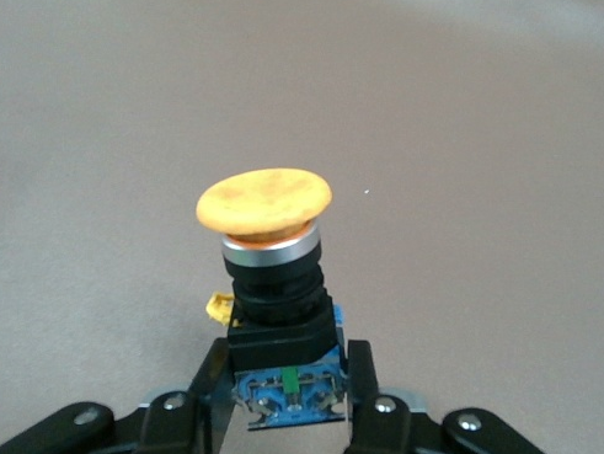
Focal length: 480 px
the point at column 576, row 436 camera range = 8.0 inches
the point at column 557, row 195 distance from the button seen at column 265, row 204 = 8.5 inches
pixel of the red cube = No red cube visible
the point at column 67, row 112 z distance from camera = 13.9 inches
